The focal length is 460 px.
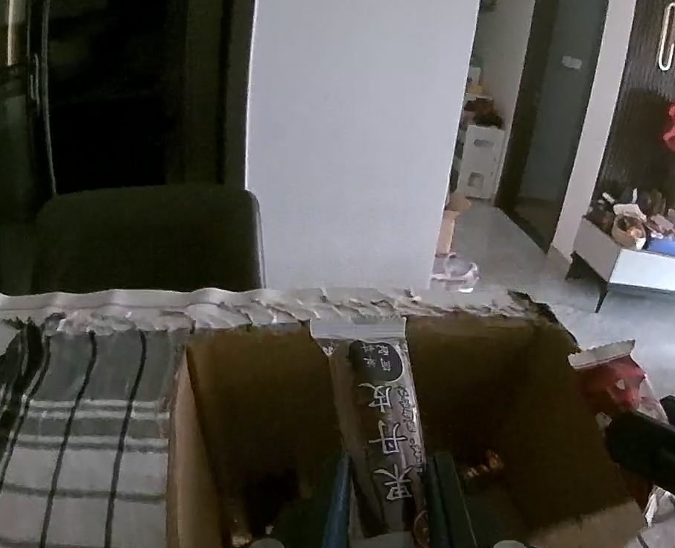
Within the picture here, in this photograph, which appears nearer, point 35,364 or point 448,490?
point 448,490

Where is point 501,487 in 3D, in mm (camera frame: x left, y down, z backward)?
(-127, 164, -312)

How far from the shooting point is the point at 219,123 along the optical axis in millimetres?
1286

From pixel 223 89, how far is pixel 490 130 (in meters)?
2.550

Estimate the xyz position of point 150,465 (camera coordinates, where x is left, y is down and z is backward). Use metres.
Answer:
(0.156, 0.148, -0.327)

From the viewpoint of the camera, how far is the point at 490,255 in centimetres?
253.0

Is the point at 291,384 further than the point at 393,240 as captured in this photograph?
No

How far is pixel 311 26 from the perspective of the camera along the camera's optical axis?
1084 mm

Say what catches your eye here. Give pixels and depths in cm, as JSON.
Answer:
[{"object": "long dark snack bar", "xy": [382, 432], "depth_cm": 12.2}, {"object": "checked tablecloth", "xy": [44, 475], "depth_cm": 30.1}, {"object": "cardboard box", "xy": [548, 438], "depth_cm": 27.1}]

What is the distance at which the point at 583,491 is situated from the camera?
0.230 metres

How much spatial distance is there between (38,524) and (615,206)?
2.394 m

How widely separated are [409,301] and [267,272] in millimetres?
897

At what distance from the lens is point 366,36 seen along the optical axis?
111.0 cm

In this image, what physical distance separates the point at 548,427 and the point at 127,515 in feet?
1.026

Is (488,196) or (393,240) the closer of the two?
(393,240)

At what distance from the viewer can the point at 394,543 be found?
0.106 metres

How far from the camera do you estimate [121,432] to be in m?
0.354

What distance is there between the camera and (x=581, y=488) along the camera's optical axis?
0.233 metres
